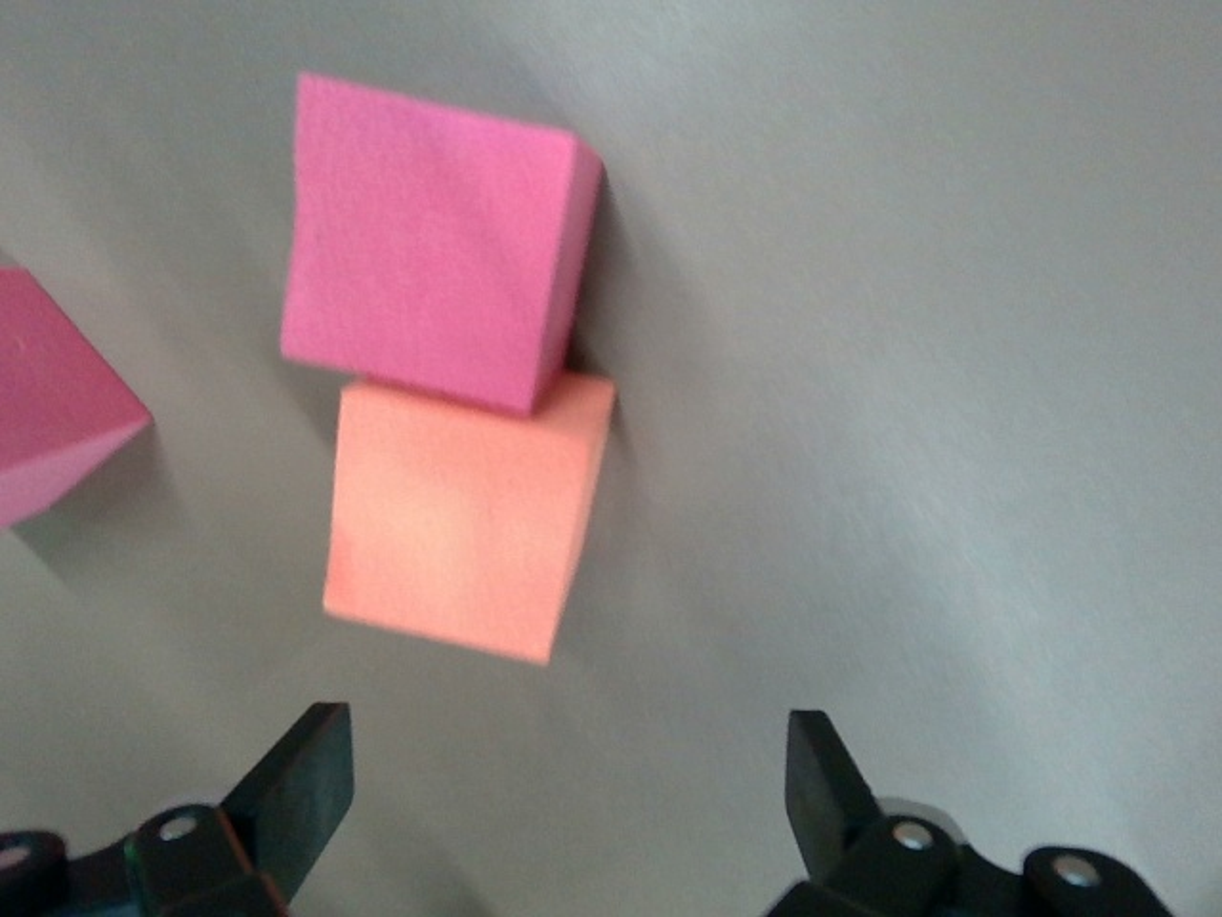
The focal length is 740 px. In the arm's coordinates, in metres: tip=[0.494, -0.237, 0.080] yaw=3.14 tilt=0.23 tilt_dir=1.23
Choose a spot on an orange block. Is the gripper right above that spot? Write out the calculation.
Orange block: pixel (463, 520)
Spot straight below the gripper: (605, 574)
Offset right in the image ≈ -0.027 m
Offset up in the image ≈ 0.044 m
Image right, in the arm's axes = (cos(yaw), sin(yaw)) = (cos(3.14), sin(3.14)) = (-1.000, 0.002)
Image up, in the arm's axes = (-sin(yaw), cos(yaw)) = (-0.002, -1.000)
Move = offset right · image right + offset up · image up = -0.027 · (-1.000, 0.002) + 0.044 · (-0.002, -1.000) = (0.027, -0.044) m
New position = tip + move = (0.494, -0.237) + (0.027, -0.044) = (0.521, -0.281) m
Length of the move = √(0.027² + (-0.044)²) = 0.052 m
Lined up (within 0.02 m)? 0.052 ≥ 0.02, so no
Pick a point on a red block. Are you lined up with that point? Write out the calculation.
Red block: pixel (430, 243)
Spot straight below the gripper: (605, 574)
Offset right in the image ≈ -0.029 m
Offset up in the image ≈ 0.107 m
Image right, in the arm's axes = (cos(yaw), sin(yaw)) = (cos(3.14), sin(3.14)) = (-1.000, 0.002)
Image up, in the arm's axes = (-sin(yaw), cos(yaw)) = (-0.002, -1.000)
Move = offset right · image right + offset up · image up = -0.029 · (-1.000, 0.002) + 0.107 · (-0.002, -1.000) = (0.029, -0.107) m
New position = tip + move = (0.494, -0.237) + (0.029, -0.107) = (0.523, -0.344) m
Length of the move = √(0.029² + (-0.107)²) = 0.111 m
Lined up (within 0.02 m)? 0.111 ≥ 0.02, so no
